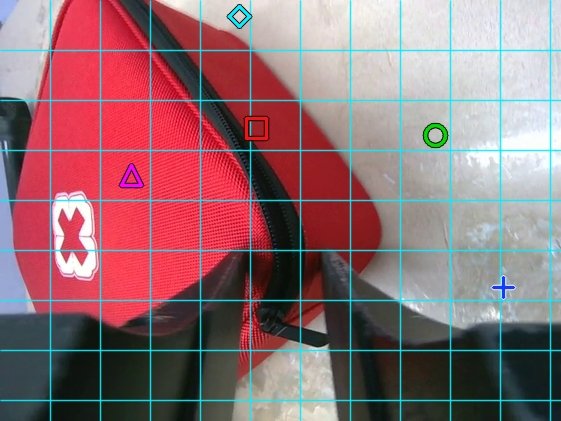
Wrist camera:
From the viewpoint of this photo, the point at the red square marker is 162 mm away.
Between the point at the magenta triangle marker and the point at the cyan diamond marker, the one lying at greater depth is the point at the cyan diamond marker.
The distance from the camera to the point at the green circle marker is 181 mm.
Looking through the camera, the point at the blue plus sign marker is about 167 mm away.
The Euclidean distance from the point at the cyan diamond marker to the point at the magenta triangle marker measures 157 mm.
